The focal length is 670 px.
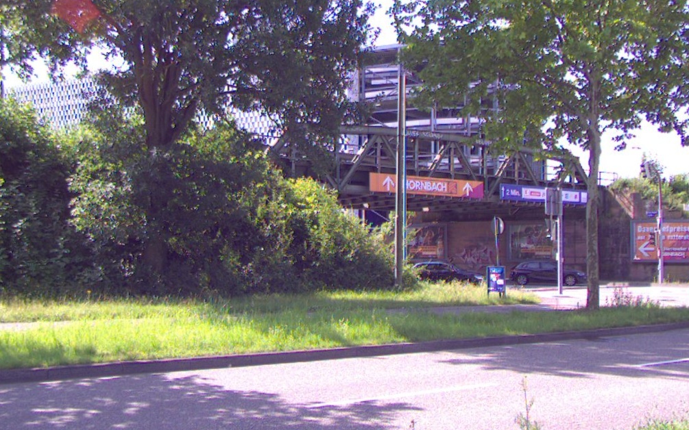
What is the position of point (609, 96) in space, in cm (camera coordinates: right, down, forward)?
(719, -311, 1962)

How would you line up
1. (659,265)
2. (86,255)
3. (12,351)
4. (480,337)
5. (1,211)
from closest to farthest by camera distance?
1. (12,351)
2. (480,337)
3. (1,211)
4. (86,255)
5. (659,265)

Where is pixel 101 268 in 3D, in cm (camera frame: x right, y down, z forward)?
(-782, 163, 2086)

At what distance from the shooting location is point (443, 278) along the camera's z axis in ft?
102

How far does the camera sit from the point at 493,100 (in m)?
20.8

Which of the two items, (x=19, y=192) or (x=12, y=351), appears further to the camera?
(x=19, y=192)

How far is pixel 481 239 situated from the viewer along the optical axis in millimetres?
53294

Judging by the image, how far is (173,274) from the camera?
72.2 feet

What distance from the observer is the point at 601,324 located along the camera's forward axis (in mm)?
15430

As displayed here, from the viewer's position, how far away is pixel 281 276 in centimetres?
2428

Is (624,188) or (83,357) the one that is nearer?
(83,357)

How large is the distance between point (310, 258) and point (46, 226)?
376 inches

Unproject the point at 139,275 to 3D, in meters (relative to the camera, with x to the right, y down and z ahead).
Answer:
(-6.80, 1.93, 21.65)

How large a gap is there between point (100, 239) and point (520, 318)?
47.0 ft

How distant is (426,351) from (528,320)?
4387mm

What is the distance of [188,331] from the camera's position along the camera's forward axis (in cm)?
1039

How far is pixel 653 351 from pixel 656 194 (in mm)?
42151

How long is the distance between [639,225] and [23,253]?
140 feet

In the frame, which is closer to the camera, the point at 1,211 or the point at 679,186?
the point at 1,211

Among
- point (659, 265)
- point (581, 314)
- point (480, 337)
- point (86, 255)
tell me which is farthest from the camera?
point (659, 265)

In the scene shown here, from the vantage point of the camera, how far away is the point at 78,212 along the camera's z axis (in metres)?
23.7

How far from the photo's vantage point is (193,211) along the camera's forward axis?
2060 cm

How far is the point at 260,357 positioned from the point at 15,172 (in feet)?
52.1
